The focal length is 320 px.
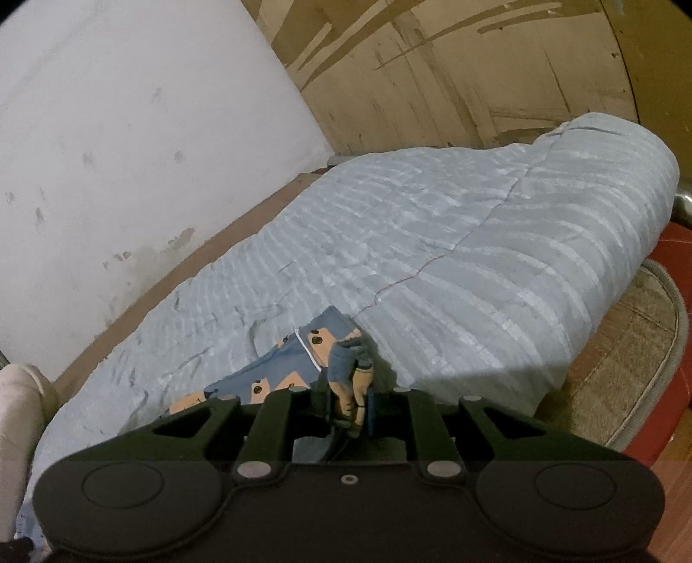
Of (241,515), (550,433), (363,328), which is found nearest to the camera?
(241,515)

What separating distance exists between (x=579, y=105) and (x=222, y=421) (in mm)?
527

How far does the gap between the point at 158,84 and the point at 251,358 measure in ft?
4.743

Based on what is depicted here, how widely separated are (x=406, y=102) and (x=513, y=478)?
0.827 meters

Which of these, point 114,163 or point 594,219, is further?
point 114,163

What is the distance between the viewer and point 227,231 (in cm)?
125.4

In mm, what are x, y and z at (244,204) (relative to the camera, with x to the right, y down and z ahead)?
(-480, -429, 1372)

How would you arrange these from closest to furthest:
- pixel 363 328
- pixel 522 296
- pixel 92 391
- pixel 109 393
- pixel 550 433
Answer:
pixel 550 433 → pixel 522 296 → pixel 363 328 → pixel 109 393 → pixel 92 391

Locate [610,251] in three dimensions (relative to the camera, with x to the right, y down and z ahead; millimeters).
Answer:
(146, -27, 138)

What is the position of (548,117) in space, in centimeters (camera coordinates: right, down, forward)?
(31.1, -28.5, 37.9)

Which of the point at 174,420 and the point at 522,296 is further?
the point at 522,296

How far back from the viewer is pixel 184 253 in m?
1.353

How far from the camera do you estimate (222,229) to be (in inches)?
54.22

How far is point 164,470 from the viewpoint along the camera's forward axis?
0.161ft

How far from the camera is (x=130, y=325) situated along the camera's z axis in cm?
100.2

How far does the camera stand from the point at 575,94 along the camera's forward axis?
30.4 centimetres

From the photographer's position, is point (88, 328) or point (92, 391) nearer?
point (92, 391)

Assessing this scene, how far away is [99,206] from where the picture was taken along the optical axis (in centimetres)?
111.0

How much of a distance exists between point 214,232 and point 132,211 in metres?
0.422

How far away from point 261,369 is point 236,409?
0.400 feet

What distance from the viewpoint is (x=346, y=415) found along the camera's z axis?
0.113m

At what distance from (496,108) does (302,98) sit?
3.569 feet

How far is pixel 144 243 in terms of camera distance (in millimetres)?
1263
